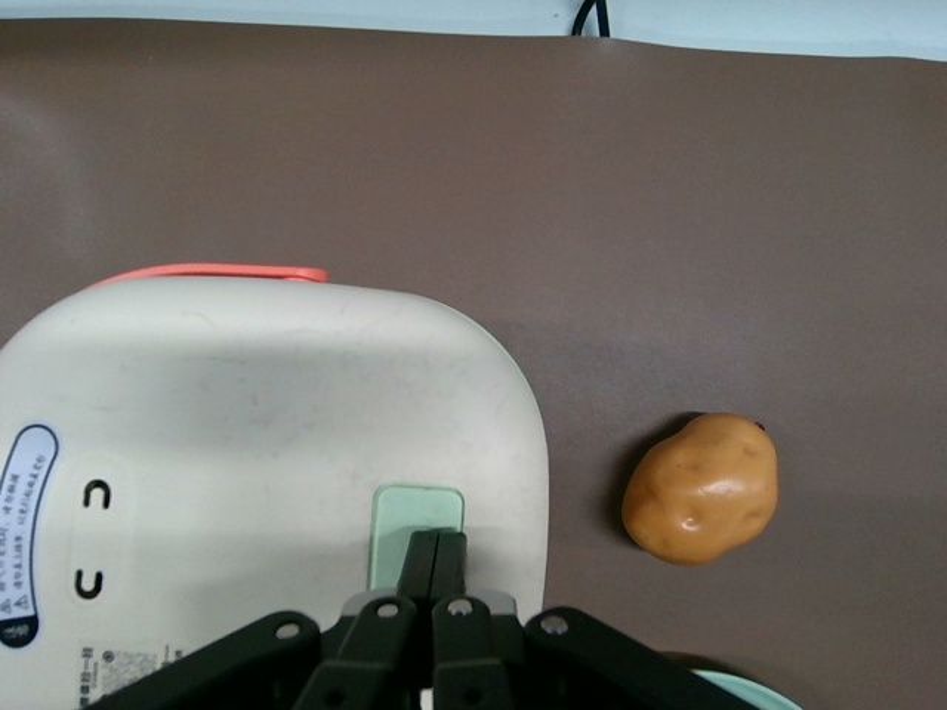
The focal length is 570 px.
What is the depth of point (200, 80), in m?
0.361
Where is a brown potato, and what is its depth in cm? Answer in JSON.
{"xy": [702, 487], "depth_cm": 28.9}
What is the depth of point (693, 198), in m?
0.353
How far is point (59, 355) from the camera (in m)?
0.167
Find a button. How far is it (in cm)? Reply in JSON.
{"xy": [418, 518], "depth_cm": 16.0}
